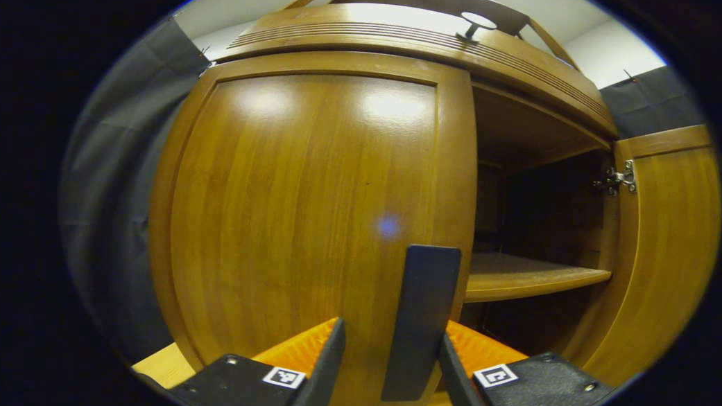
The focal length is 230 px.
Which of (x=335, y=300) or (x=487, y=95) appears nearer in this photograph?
(x=335, y=300)

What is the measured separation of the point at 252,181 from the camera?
136 mm

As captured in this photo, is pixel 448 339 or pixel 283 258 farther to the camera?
pixel 283 258

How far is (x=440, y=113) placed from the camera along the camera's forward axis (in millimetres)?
143

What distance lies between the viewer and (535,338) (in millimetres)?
249

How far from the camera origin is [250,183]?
13.6 cm

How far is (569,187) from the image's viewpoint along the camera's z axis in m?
0.262

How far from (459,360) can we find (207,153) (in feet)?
0.705

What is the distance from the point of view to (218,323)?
0.125 meters

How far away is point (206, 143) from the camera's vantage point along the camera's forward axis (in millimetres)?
139

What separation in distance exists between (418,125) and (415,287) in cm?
11.9

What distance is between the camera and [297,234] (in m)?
0.134

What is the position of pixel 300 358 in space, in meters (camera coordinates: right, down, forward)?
(-0.031, 0.080, 0.076)

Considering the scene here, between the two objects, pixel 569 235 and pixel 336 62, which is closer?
pixel 336 62

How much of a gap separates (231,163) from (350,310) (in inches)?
5.45

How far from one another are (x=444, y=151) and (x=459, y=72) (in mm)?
97

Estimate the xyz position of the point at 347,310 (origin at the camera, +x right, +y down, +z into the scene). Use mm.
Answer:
(-10, 76, 124)
